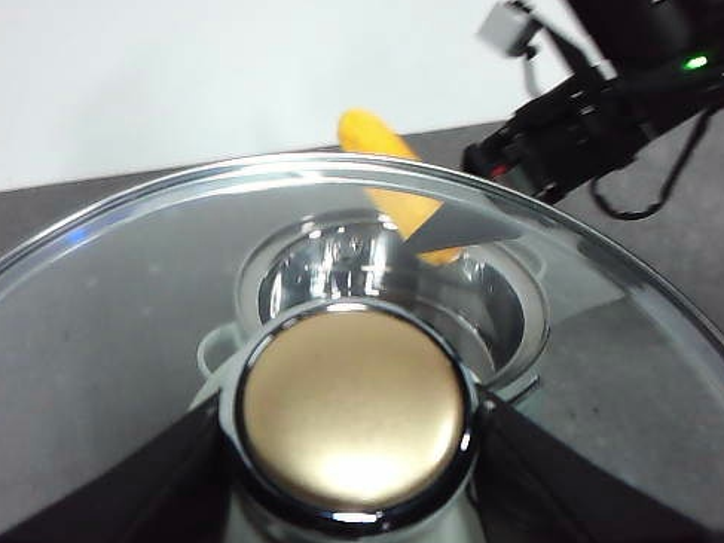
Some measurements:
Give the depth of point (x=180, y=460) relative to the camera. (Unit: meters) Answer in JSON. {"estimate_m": 0.099}
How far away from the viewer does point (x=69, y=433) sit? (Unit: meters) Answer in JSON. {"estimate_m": 0.193}
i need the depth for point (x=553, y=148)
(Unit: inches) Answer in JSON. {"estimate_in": 16.9}
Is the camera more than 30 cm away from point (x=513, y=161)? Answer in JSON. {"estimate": true}
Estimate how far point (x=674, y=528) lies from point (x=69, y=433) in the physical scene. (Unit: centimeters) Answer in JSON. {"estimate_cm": 16.7}
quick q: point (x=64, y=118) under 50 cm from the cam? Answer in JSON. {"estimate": false}
